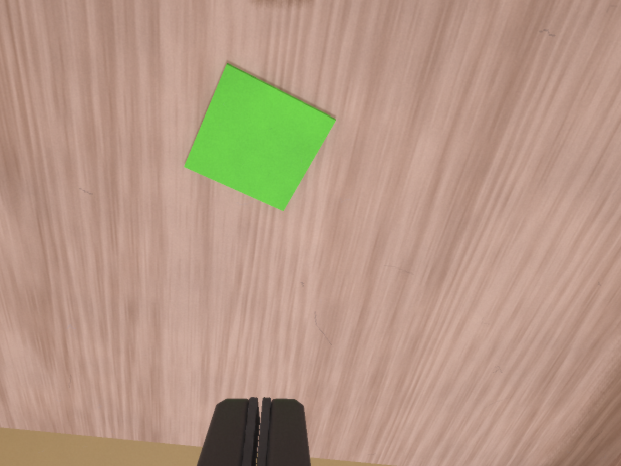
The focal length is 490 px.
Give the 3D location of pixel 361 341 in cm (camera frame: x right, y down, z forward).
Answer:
(2.7, 5.7, 25.6)

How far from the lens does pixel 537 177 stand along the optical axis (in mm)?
205

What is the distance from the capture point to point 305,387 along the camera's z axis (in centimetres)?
27.6

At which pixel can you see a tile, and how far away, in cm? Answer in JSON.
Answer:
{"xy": [257, 139], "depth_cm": 19.1}

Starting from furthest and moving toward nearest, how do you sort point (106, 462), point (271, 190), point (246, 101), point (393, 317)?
point (106, 462) > point (393, 317) > point (271, 190) > point (246, 101)

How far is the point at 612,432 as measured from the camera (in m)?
0.301

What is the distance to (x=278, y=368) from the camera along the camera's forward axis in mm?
267

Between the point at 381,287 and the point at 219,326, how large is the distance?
8.5 cm

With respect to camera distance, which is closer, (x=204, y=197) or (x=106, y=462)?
(x=204, y=197)

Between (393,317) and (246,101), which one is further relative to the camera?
(393,317)

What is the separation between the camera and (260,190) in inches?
8.03

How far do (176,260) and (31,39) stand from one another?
105mm

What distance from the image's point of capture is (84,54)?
0.574ft

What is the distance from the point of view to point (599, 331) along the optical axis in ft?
0.833

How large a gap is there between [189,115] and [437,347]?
171 millimetres

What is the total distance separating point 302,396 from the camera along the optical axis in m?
0.280

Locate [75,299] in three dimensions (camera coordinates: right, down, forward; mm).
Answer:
(-117, 33, 238)

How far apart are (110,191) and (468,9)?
0.507 feet
